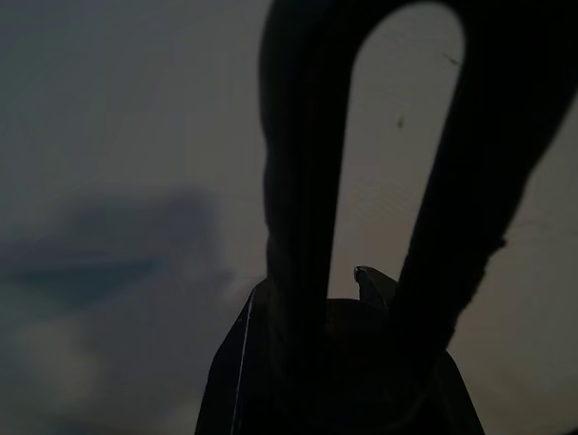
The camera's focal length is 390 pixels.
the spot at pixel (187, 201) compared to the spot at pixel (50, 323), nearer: spot at pixel (187, 201)
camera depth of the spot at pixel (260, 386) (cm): 6.4
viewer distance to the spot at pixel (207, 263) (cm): 21.4
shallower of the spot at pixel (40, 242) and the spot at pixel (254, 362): spot at pixel (254, 362)
